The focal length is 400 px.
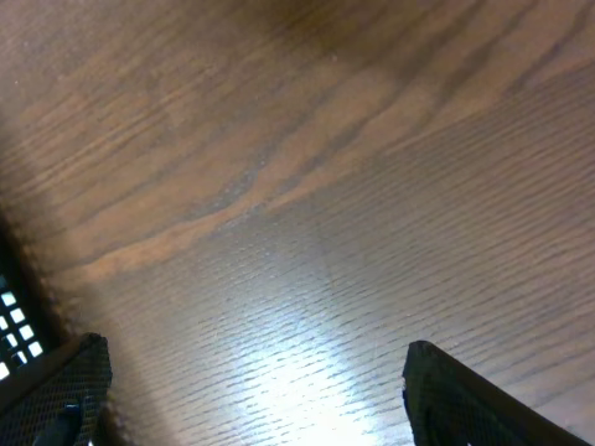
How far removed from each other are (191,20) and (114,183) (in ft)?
0.359

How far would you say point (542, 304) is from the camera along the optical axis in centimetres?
23.3

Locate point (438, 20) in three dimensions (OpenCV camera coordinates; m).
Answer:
(0.073, -0.106, 0.217)

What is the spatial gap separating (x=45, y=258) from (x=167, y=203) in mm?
99

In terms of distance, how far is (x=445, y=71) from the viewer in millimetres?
220

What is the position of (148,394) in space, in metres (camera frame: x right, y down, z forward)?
(-0.102, 0.117, 0.264)

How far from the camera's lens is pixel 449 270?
23.5 cm

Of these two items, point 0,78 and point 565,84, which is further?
point 0,78

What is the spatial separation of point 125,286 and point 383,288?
0.163 metres

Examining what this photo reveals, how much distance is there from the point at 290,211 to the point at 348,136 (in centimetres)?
5.3

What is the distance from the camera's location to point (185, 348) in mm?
256

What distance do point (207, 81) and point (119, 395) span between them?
8.58 inches

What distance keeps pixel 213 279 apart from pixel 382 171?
119 millimetres

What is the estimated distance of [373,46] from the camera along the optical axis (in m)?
0.221

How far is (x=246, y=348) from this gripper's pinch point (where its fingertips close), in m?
0.166

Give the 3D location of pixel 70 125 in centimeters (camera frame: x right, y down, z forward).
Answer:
(-14.5, -6.2, 24.2)

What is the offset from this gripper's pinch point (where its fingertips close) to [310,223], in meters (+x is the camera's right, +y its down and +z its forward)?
(0.017, -0.034, 0.144)

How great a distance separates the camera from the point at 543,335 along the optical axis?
23.6 centimetres

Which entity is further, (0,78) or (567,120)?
(0,78)

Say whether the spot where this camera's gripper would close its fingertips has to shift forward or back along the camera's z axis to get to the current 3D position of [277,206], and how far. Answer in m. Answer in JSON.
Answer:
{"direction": "forward", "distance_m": 0.144}

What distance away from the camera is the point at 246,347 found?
252mm

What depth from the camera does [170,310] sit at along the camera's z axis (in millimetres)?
254

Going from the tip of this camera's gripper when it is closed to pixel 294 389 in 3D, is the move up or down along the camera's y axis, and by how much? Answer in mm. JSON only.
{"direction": "down", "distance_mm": 70}

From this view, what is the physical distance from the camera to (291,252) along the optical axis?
241mm
